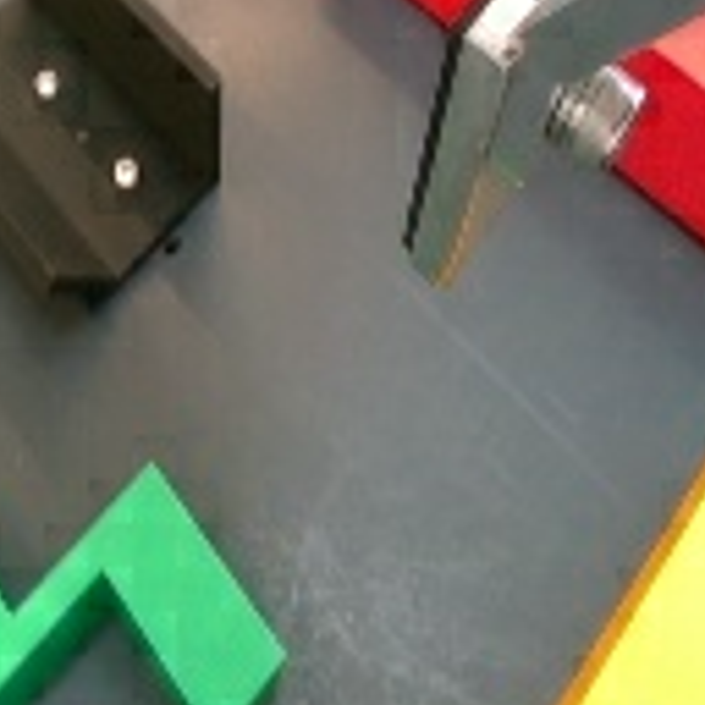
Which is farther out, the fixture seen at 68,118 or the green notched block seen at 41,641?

fixture

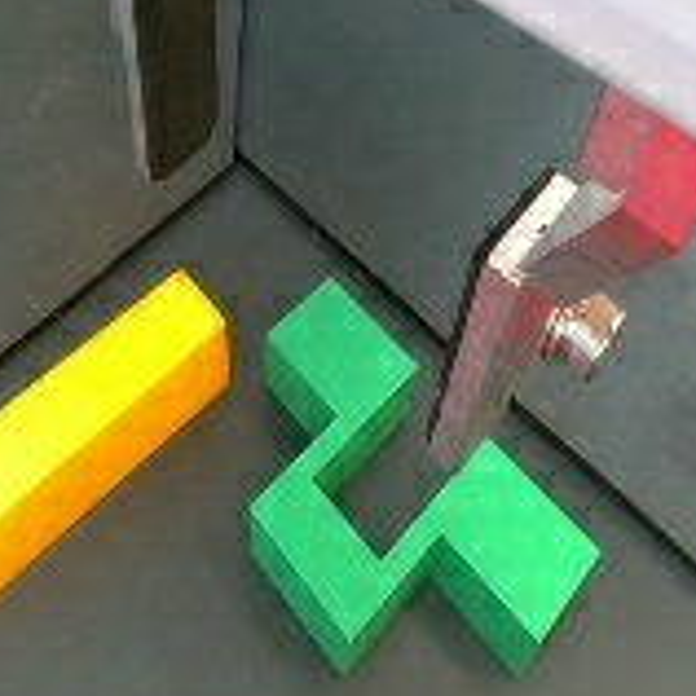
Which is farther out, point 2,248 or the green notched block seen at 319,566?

point 2,248

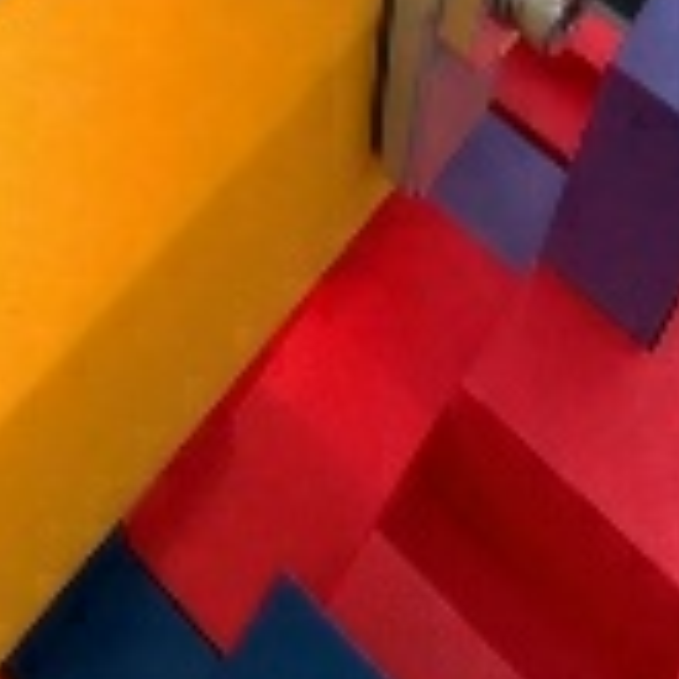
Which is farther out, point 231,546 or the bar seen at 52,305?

point 231,546

